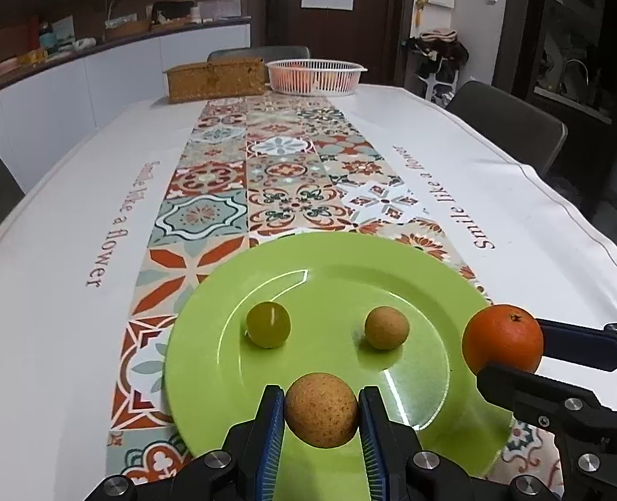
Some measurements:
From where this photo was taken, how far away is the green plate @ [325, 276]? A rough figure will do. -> about 10 in
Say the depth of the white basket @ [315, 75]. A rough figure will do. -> about 31 in
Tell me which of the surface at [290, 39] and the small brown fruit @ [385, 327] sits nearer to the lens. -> the small brown fruit @ [385, 327]
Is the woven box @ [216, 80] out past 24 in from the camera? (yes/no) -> yes
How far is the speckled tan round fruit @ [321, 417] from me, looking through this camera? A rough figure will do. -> about 4 in
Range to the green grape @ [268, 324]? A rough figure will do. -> about 8 in
